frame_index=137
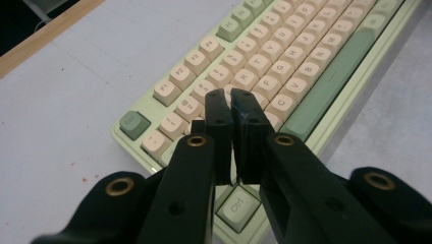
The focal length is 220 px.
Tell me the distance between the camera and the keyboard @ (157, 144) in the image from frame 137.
16.1 cm

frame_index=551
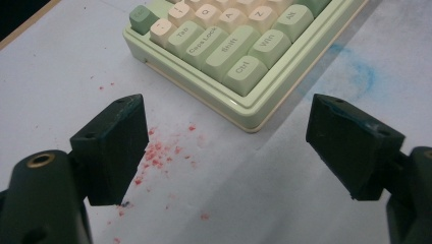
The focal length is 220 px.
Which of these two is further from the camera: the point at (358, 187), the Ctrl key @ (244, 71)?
The Ctrl key @ (244, 71)

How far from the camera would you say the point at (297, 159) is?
12.3 cm

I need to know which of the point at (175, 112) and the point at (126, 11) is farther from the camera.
The point at (126, 11)

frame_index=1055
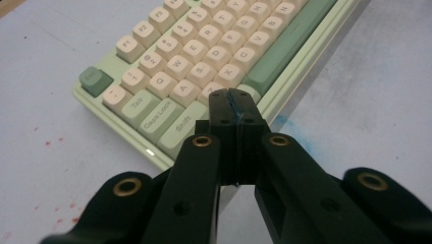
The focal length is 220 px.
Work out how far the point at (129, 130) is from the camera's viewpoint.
15.2 cm

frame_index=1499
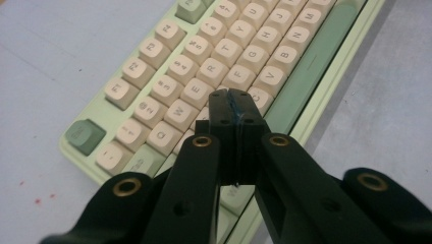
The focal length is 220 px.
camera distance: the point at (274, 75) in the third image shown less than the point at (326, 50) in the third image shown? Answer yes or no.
Yes

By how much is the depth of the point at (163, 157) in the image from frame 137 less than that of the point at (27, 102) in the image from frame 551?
7.5 cm

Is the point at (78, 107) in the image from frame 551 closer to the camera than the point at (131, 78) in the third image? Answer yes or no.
No

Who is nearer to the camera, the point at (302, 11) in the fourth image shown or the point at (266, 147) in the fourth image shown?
The point at (266, 147) in the fourth image shown

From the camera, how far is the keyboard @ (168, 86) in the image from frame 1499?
14.8 cm

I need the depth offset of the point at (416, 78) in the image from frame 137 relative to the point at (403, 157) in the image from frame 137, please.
2.7 cm

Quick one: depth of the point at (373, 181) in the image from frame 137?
6.3 cm

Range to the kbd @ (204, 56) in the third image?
17.1 cm

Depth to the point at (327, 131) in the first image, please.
15.6 cm

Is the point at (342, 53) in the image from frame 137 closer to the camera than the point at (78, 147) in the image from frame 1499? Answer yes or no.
No

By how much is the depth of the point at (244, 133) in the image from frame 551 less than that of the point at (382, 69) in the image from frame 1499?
2.5 cm

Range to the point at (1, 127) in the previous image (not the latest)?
20.7 cm

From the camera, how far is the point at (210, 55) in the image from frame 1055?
16.6 cm

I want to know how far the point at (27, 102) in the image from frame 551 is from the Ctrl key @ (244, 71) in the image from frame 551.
24.0 cm

